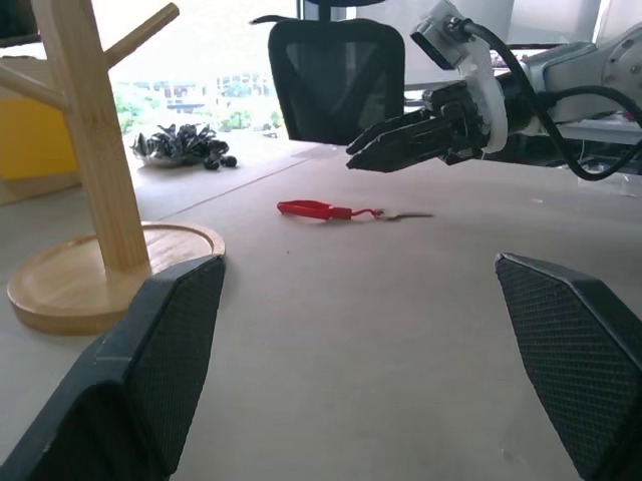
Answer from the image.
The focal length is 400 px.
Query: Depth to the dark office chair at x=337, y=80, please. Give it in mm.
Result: I'd say 1009 millimeters.
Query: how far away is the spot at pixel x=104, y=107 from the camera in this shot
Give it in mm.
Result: Maybe 230 millimeters.
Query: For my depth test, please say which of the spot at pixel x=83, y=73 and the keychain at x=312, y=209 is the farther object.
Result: the keychain at x=312, y=209
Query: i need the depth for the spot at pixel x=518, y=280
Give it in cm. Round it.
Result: Estimated at 9 centimeters.
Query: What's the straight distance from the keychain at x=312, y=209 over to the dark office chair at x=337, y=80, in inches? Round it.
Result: Around 29 inches, point to point.
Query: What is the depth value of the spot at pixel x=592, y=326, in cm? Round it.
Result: 7 centimeters or so.
